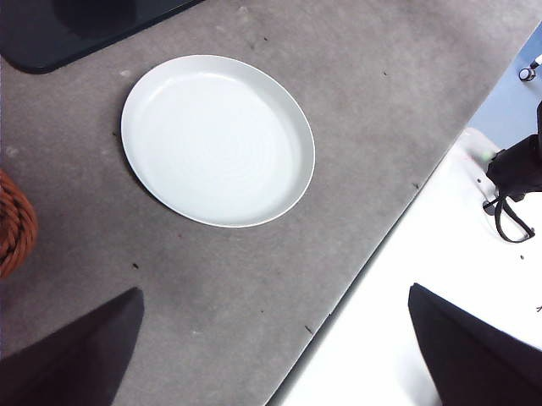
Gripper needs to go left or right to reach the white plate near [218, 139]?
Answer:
left
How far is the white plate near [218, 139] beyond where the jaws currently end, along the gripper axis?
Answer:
27.6 cm
